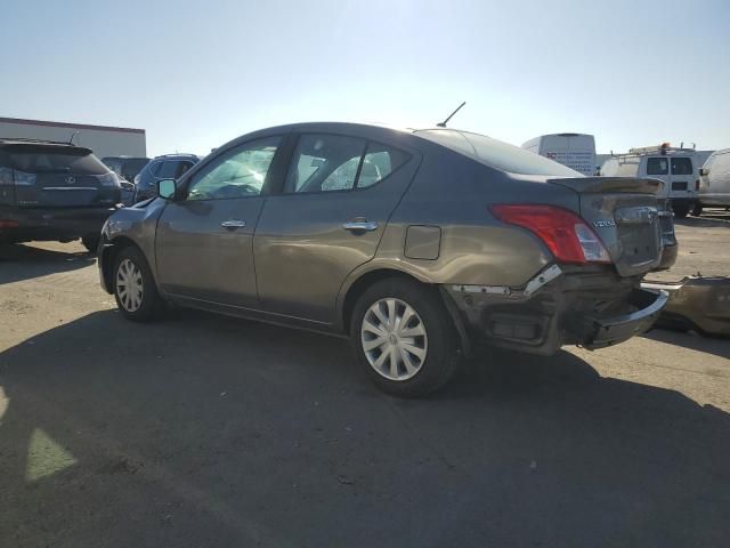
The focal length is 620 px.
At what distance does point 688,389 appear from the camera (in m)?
3.97

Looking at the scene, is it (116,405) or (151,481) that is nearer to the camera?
(151,481)

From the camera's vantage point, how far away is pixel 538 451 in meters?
3.10

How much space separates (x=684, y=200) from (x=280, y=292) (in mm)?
17314

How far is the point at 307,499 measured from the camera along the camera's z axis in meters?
2.67

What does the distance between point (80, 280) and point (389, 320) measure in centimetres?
552

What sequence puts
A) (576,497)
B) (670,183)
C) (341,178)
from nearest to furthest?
(576,497), (341,178), (670,183)

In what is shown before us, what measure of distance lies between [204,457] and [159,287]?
262cm

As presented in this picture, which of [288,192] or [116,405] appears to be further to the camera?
[288,192]

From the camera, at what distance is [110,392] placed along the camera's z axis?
3.88 metres

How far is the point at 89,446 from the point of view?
314 cm

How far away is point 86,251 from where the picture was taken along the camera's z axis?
10.6 metres

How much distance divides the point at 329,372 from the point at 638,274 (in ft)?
6.83

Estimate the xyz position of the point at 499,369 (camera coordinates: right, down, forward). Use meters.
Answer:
(0.94, 0.67, 4.34)

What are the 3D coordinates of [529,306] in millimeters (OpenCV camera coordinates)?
(877, 173, 3273)

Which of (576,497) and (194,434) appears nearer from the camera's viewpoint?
(576,497)

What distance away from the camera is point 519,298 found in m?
3.28

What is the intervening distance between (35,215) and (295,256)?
6.15 metres

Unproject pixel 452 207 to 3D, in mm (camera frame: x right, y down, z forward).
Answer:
(496, -379, 3498)

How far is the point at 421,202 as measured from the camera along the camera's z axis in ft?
11.9

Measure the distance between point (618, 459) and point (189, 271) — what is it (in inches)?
135

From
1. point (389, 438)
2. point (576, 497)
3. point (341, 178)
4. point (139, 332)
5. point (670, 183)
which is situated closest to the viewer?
point (576, 497)

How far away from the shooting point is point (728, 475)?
2.86m
